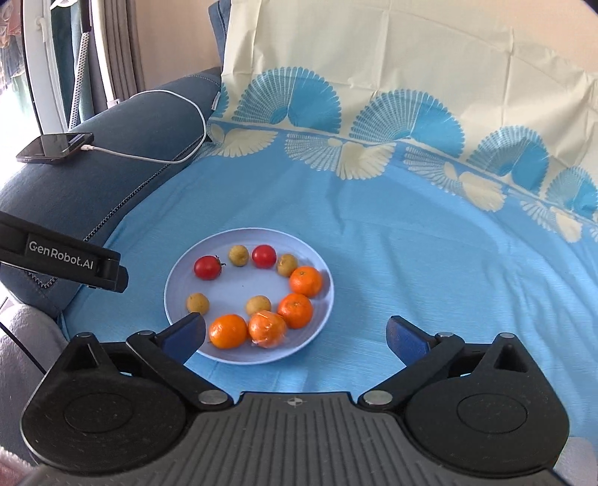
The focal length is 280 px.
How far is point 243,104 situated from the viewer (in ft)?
1.955

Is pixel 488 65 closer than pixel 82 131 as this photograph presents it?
No

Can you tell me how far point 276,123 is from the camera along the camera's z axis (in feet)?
2.055

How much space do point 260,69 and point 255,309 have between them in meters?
0.558

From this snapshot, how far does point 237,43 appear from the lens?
0.527 m

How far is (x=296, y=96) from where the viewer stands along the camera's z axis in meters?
0.584

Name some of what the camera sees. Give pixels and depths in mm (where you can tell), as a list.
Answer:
- pale blue plate (239, 239): 370 mm
- dark blue sofa armrest (111, 164): 352 mm
- phone (56, 148)
- patterned cloth (373, 123): 575 mm

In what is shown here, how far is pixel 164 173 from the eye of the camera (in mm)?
481

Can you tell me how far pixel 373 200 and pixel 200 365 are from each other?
0.375 meters

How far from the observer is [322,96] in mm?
573

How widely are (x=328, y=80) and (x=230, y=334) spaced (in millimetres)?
570

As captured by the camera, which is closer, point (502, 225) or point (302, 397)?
point (302, 397)

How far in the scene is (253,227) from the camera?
0.373 metres

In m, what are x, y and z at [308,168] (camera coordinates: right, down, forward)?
(0.021, -0.159, 0.523)

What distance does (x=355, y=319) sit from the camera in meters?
0.306

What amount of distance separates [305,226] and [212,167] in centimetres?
25.3

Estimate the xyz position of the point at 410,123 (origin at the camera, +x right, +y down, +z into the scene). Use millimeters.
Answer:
(257, -289, 552)

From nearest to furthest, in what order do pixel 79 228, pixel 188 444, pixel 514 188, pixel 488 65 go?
1. pixel 188 444
2. pixel 79 228
3. pixel 488 65
4. pixel 514 188
